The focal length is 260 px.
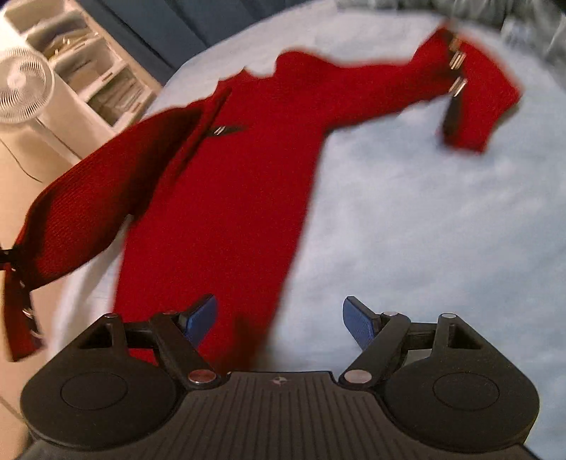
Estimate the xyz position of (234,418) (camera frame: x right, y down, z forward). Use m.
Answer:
(-0.009, 0.037, 0.044)

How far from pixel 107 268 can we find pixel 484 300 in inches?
20.96

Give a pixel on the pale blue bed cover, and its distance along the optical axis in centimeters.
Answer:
(424, 212), 20.7 centimeters

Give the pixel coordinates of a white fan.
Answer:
(21,88)

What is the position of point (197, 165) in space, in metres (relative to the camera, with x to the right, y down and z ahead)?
(-0.125, -0.111, 0.376)

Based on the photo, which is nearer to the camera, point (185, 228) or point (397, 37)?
point (185, 228)

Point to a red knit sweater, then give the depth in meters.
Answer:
[230, 184], 0.318 meters

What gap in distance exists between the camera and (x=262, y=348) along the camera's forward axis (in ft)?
0.706

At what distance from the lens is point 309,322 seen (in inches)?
8.38

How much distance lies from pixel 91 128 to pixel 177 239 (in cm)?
102.7

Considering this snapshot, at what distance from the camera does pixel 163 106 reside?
0.848 meters

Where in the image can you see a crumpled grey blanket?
(531, 17)

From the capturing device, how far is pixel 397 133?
26.2 centimetres

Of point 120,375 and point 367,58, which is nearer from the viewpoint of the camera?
point 120,375

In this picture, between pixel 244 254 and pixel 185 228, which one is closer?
pixel 244 254

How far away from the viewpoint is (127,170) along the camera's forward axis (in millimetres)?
340

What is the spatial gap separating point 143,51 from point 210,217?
4.475ft

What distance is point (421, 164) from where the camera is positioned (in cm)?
23.0

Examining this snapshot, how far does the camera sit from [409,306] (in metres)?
0.179

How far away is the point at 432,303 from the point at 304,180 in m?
0.178

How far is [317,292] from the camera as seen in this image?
22.3 centimetres
